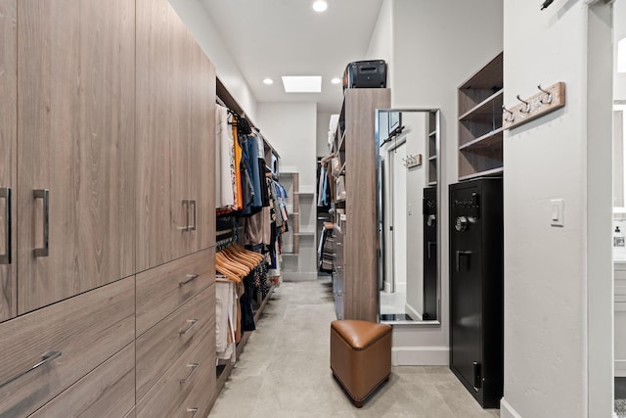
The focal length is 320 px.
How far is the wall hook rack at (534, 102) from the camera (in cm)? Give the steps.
Endpoints: (502, 117), (566, 90)
Actual size ≈ 32.1 cm
Apparent size = √((566 - 502)² + (117 - 90)²) = 69 px
Distance = focal length · actual size / apparent size = 320 · 32.1 / 69 = 148.9 cm
